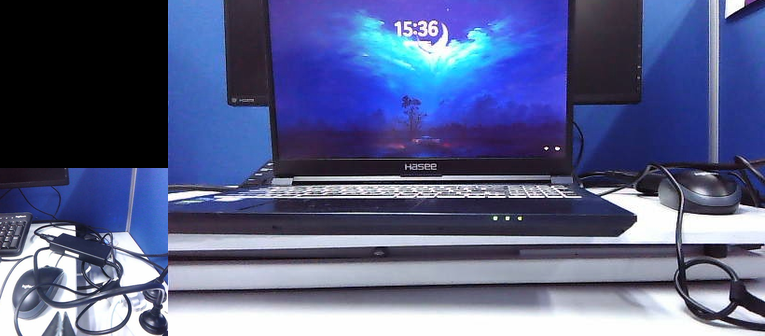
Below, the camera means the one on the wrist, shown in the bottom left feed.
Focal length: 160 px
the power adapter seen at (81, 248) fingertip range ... 25.0 centimetres
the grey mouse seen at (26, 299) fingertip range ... 12.9 centimetres
